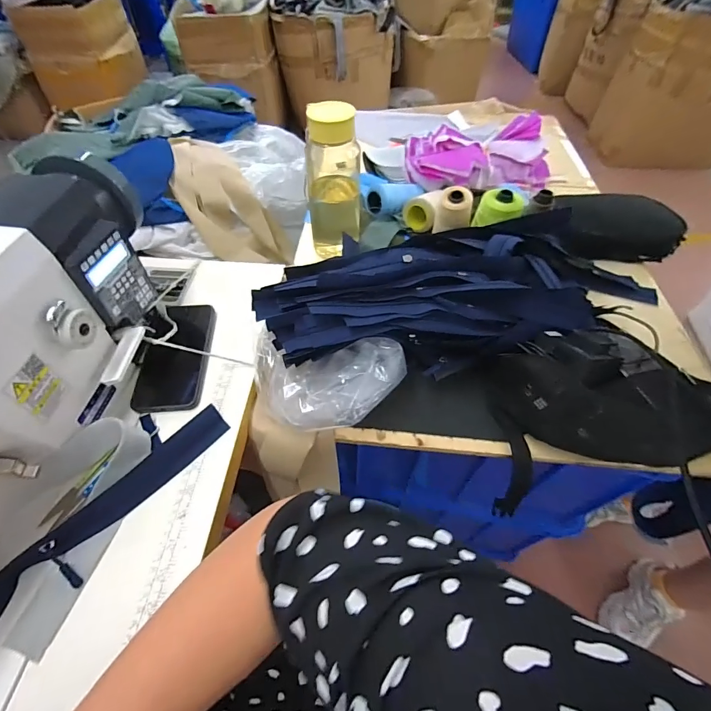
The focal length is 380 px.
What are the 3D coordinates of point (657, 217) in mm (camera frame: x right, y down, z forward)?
(512, -236, 648)

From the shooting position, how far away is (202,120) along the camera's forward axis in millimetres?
994

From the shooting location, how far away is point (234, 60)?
6.306ft

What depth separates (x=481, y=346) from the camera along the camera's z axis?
494mm

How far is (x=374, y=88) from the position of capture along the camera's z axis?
6.936 feet

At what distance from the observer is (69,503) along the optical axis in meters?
0.393

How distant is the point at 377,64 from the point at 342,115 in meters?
1.979

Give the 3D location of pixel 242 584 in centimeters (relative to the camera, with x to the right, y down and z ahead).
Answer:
(-8.6, 17.3, 29.3)

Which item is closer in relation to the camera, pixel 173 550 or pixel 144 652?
pixel 144 652

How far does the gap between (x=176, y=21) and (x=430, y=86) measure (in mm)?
1439

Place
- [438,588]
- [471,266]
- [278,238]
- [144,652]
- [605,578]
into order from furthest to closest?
1. [605,578]
2. [278,238]
3. [471,266]
4. [144,652]
5. [438,588]

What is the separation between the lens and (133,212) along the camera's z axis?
444 mm

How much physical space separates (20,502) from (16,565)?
0.184 feet

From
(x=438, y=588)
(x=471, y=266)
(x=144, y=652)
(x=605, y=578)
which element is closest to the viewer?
(x=438, y=588)

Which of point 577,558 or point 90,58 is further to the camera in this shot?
point 90,58

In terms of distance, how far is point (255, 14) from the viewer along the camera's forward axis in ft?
5.716

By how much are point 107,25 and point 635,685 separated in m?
2.945

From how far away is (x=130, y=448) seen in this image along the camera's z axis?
0.392m

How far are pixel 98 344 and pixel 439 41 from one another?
257.2 cm

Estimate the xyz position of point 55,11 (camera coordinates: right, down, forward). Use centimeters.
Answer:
(-148.6, -170.4, 173.7)

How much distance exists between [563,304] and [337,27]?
6.671 feet

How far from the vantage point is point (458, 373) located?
0.503 m

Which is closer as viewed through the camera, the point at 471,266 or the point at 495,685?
the point at 495,685
